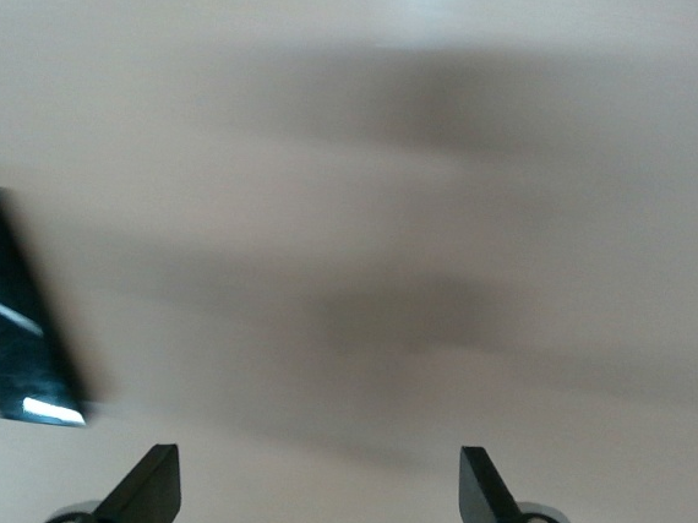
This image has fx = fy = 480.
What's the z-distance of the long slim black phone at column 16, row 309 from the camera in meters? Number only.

0.280

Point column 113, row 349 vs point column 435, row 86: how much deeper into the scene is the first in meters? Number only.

0.100

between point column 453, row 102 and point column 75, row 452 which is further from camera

point column 75, row 452

